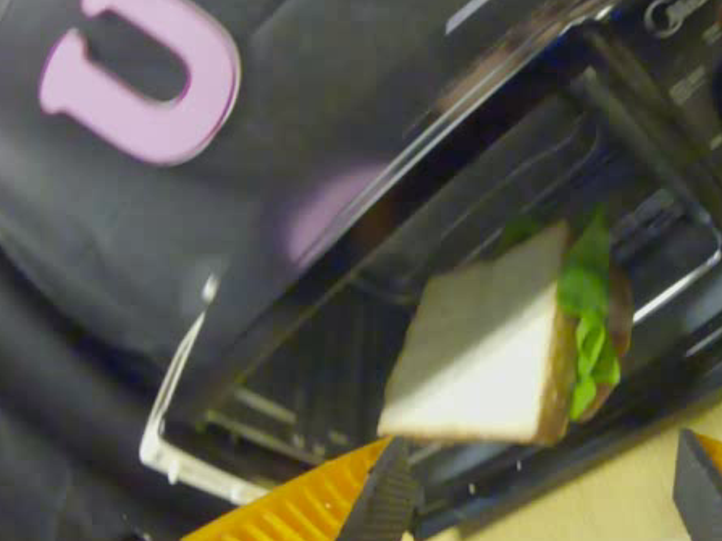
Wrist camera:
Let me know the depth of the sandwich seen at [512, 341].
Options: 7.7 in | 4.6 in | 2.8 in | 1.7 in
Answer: 7.7 in
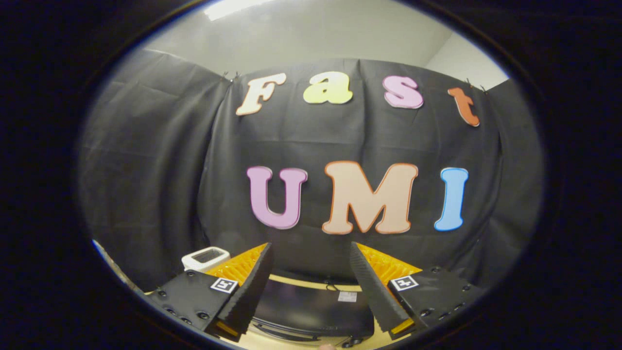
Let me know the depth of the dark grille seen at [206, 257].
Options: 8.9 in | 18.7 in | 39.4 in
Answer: 18.7 in
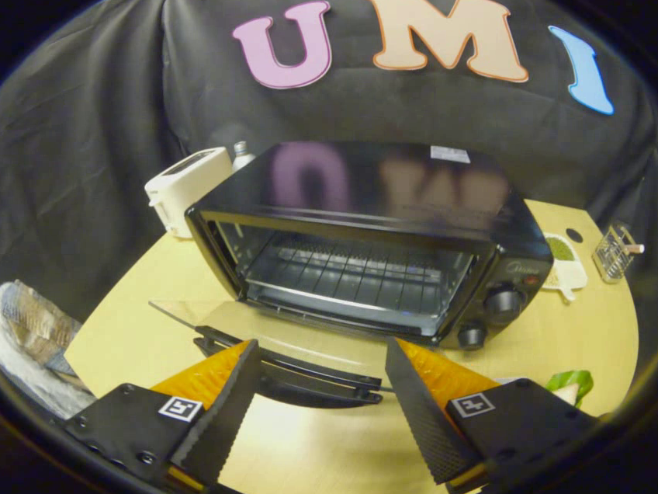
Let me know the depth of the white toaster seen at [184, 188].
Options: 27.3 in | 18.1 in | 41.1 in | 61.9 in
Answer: 18.1 in
